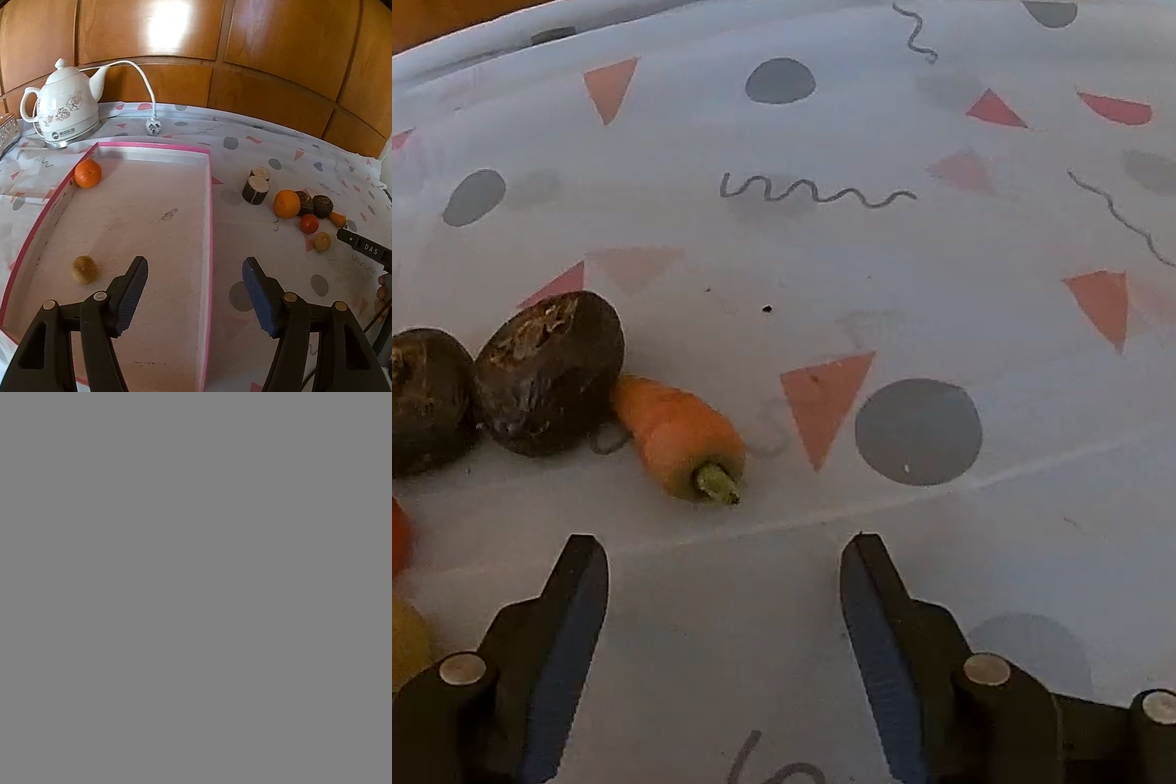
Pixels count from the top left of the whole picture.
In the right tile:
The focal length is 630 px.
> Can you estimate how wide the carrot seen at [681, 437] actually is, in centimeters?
2.1 cm
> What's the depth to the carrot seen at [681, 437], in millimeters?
130 mm
